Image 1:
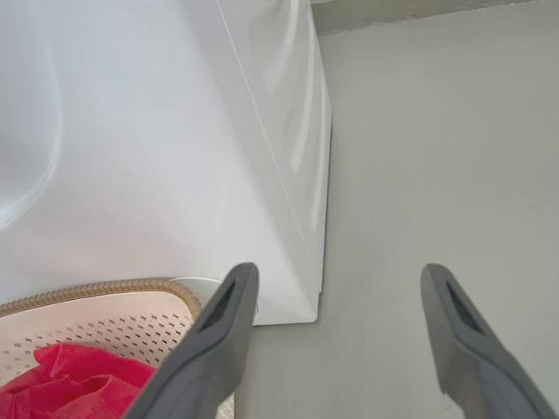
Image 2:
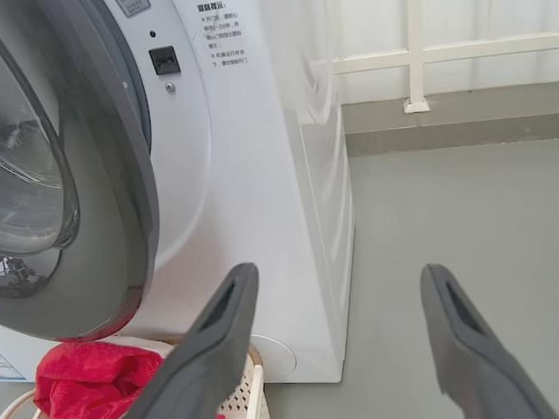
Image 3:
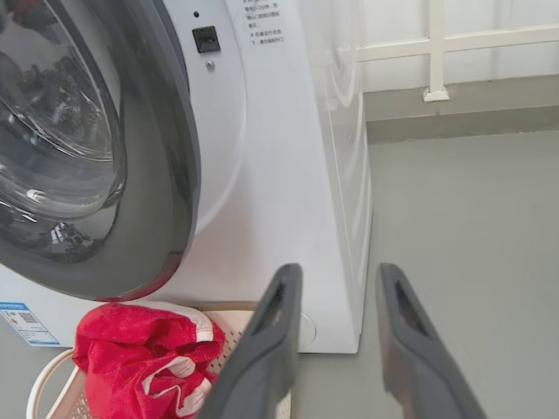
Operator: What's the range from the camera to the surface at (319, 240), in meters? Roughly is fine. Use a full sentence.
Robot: The surface at (319, 240) sits 0.47 meters from the camera.
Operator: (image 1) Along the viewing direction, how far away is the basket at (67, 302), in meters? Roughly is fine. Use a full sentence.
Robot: Along the camera's viewing axis, the basket at (67, 302) is 0.42 meters out.
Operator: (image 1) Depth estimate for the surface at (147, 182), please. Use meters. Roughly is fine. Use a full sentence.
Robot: The surface at (147, 182) appears at a camera distance of 0.31 meters.
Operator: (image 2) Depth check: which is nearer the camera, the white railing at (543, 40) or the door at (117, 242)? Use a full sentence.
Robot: From the camera's viewpoint, the closer of the white railing at (543, 40) and the door at (117, 242) is the door.
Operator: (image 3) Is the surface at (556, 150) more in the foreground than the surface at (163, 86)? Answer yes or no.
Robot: No
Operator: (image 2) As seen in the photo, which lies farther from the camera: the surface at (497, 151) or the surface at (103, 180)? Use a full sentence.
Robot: Of the surface at (497, 151) and the surface at (103, 180), the one sitting further away is the surface at (497, 151).
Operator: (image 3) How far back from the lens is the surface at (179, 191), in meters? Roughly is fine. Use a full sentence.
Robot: The range from the camera to the surface at (179, 191) is 0.34 meters.
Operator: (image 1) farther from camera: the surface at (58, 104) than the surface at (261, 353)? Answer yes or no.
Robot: No
